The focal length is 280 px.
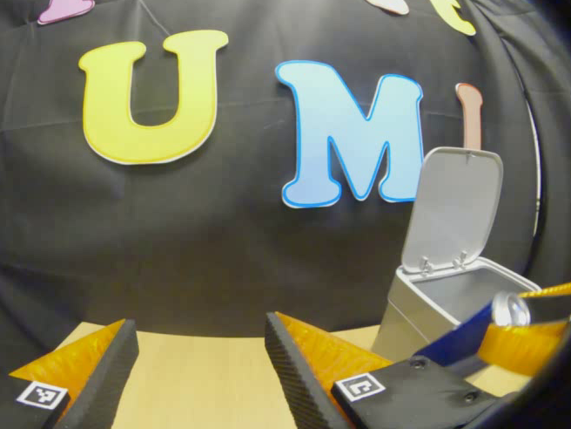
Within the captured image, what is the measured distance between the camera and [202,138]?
521 millimetres

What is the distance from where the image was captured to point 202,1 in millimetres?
481

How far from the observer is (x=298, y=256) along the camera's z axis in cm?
59.9

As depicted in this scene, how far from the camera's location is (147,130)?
0.492 meters

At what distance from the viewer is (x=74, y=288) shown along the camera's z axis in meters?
0.503

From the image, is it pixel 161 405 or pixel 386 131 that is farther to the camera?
pixel 386 131

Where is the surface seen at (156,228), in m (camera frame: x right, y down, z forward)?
(-0.263, 0.034, 0.527)

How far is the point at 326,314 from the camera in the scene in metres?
0.651

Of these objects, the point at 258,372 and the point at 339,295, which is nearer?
the point at 258,372

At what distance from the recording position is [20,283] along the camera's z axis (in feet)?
1.517

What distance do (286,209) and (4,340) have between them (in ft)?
3.257

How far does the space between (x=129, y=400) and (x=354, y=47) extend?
1.003 meters

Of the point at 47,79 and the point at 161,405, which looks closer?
the point at 161,405

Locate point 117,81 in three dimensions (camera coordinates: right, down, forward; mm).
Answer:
(-342, -335, 459)

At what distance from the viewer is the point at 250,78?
528 millimetres

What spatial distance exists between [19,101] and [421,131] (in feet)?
3.367

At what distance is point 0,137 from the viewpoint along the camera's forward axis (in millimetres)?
392

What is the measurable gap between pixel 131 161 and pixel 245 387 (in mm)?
582

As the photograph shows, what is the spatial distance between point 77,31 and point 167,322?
0.880 meters

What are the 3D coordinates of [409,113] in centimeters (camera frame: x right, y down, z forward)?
(32.9, -26.3, 60.8)

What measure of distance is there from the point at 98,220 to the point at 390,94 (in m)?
0.755
